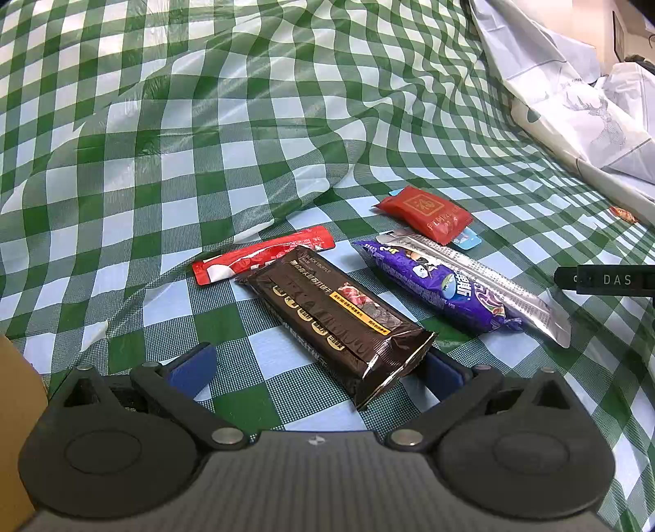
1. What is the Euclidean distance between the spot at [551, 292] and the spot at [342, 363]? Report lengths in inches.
6.8 inches
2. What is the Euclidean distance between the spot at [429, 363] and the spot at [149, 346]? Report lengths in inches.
5.6 inches
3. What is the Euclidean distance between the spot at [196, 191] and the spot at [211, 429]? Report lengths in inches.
8.8 inches
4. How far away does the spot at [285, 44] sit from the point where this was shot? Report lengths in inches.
10.8 inches
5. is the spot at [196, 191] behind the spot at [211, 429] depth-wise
yes
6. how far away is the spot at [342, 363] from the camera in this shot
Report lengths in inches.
5.0 inches
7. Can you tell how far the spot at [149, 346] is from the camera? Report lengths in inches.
5.7 inches
